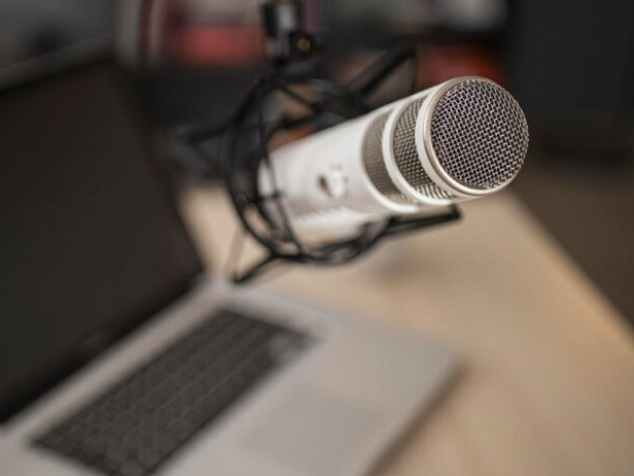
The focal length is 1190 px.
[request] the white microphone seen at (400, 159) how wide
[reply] The real-world width of the white microphone seen at (400, 159) is close to 2.2 inches.
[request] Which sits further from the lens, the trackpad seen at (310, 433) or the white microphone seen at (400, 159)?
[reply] Between the trackpad seen at (310, 433) and the white microphone seen at (400, 159), the one that lies farther from the camera is the trackpad.
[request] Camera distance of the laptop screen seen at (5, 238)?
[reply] The z-distance from the camera to the laptop screen seen at (5, 238) is 35.9 inches.
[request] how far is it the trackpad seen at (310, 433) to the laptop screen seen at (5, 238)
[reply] Going straight from the trackpad seen at (310, 433) to the laptop screen seen at (5, 238) covers 10.8 inches.
